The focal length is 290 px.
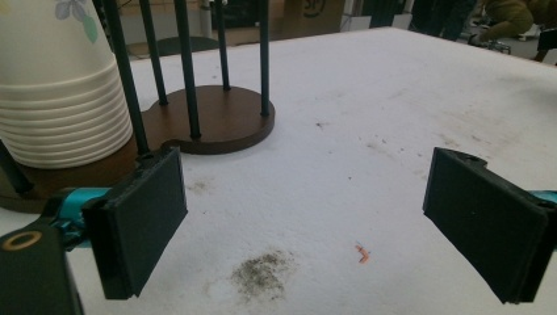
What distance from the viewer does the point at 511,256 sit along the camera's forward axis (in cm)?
6.7

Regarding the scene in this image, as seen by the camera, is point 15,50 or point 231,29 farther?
point 231,29

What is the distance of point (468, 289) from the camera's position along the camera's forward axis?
13.8cm

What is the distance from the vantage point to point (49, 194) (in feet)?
0.512

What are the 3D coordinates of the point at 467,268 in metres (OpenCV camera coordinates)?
(0.099, 0.058, 0.148)

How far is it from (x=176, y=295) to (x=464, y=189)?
0.120 m

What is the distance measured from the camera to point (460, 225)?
0.279 feet

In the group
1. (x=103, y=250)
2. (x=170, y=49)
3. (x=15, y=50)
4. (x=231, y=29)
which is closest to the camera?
(x=103, y=250)

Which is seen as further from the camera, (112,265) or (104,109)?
(104,109)

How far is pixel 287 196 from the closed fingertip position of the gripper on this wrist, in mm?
72

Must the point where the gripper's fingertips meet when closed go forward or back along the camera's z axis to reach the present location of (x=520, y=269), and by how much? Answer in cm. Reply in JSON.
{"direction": "back", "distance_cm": 4.9}

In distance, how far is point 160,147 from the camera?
0.202m

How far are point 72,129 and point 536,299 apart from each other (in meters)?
0.251

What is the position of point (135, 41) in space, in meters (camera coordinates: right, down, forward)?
(-0.973, -0.794, 1.930)

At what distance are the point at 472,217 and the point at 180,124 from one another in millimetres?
202

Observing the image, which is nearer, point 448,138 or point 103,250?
point 103,250

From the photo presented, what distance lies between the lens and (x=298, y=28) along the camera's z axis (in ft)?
8.115

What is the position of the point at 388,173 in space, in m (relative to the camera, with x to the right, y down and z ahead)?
(0.080, 0.012, 0.209)

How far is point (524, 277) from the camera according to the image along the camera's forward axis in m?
0.065

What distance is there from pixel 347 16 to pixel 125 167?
2419mm

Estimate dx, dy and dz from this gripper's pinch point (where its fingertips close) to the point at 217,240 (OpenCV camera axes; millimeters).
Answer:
(-42, 37, 38)

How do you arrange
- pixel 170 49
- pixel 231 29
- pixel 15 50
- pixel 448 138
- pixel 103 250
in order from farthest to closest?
1. pixel 231 29
2. pixel 170 49
3. pixel 448 138
4. pixel 15 50
5. pixel 103 250

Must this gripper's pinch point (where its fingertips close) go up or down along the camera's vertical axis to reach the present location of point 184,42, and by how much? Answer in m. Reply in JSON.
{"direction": "up", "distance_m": 0.077}

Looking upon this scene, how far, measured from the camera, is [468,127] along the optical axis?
0.911 ft

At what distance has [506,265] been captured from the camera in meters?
0.069

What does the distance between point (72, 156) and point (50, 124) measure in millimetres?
24

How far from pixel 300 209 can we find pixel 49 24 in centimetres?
16.0
